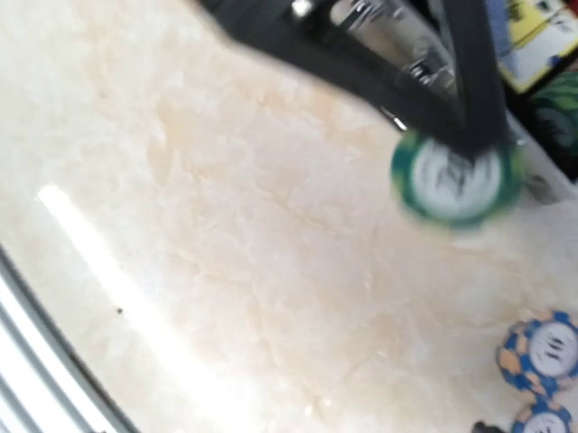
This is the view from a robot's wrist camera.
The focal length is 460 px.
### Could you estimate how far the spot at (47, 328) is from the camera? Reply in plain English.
The z-distance from the camera to the spot at (47, 328) is 24.8 cm.

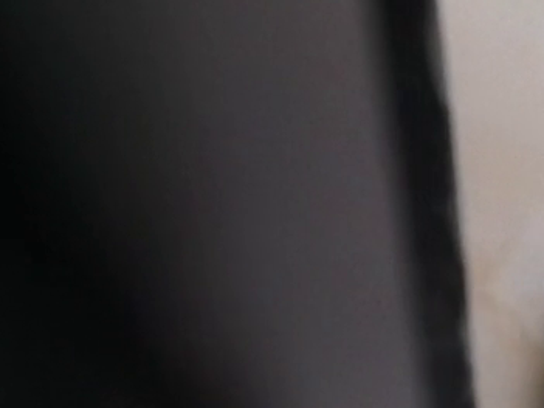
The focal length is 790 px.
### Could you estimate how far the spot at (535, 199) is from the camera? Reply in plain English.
The z-distance from the camera to the spot at (535, 199) is 9.4 cm.

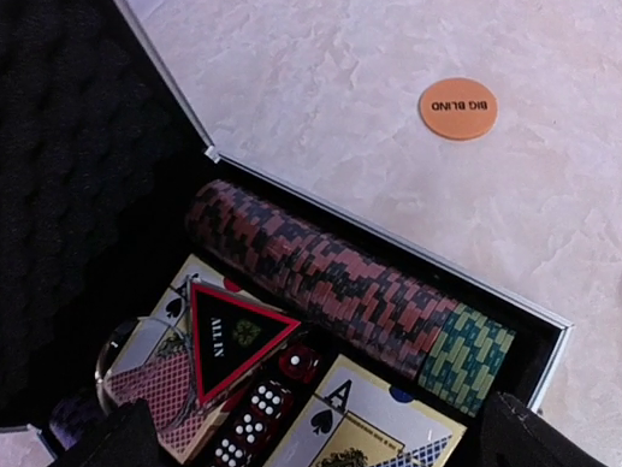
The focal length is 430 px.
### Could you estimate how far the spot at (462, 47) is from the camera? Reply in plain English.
The z-distance from the camera to the spot at (462, 47) is 26.6 cm.

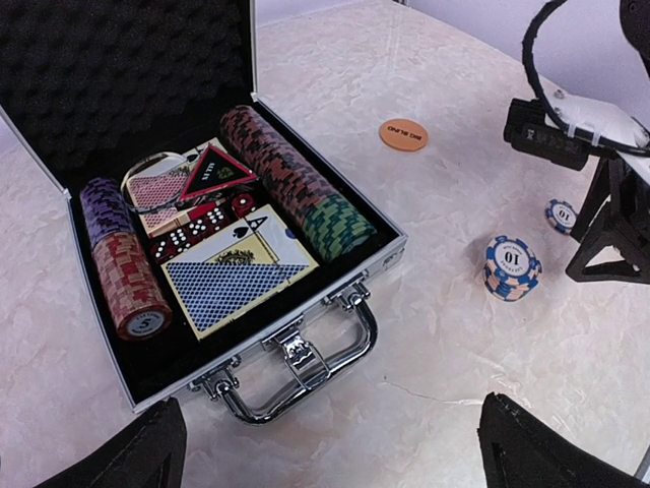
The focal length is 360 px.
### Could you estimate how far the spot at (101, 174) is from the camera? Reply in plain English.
The z-distance from the camera to the spot at (101, 174) is 26.3 cm.

